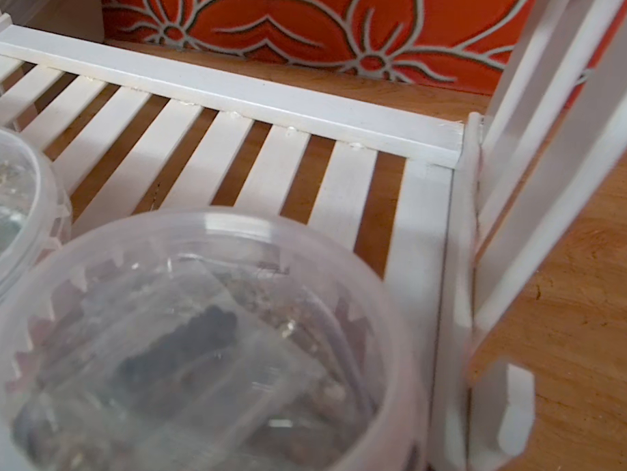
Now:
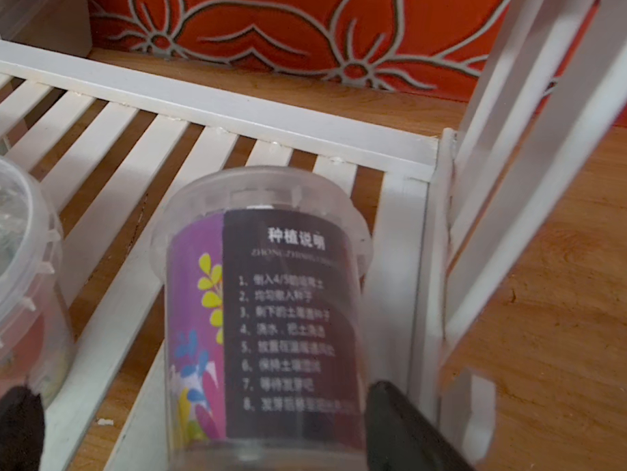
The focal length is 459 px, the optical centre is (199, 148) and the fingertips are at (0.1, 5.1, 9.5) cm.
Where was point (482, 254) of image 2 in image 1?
[514, 242]
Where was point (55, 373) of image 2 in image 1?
[65, 355]
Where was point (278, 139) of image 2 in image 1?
[294, 124]
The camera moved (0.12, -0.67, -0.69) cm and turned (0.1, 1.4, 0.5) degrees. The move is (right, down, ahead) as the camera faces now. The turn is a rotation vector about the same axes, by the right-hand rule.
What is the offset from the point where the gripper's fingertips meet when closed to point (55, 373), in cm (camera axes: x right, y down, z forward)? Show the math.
Match in image 1: (65, 355)
Lens distortion: small, but non-square pixels can throw off triangulation
Depth by eye ≈ 15.2 cm
Right of the camera ≈ -4.8 cm
Down from the camera ≈ 7.0 cm
Offset = (right, down, depth) - fingertips = (-4.8, 7.0, 15.2) - (0.1, 5.1, 9.5) = (-4.9, 1.9, 5.7) cm
Would closing now pinch that exact spot? no
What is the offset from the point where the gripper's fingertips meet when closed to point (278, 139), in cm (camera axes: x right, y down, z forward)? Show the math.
Match in image 1: (294, 124)
Lens distortion: small, but non-square pixels can throw off triangulation
Depth by eye ≈ 23.9 cm
Right of the camera = (x - centre x) * depth / focal length = (278 - 199) * 23.9 / 459 = 4.1 cm
Down from the camera = (y - centre y) * depth / focal length = (139 - 148) * 23.9 / 459 = -0.5 cm
Offset = (right, down, depth) - fingertips = (4.1, -0.5, 23.9) - (0.1, 5.1, 9.5) = (4.0, -5.6, 14.4) cm
Would closing now pinch that exact spot? no
